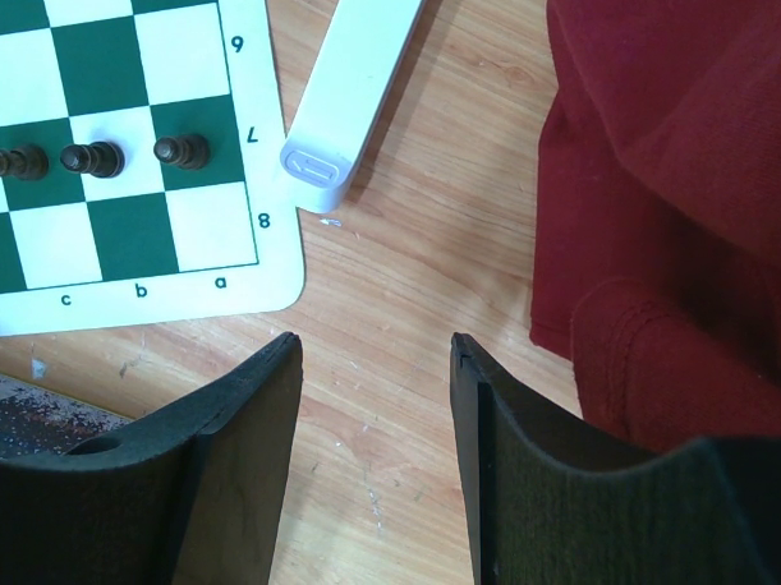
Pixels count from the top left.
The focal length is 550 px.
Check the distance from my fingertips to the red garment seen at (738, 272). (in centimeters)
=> 12.6cm
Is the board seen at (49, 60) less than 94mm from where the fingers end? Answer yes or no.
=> No
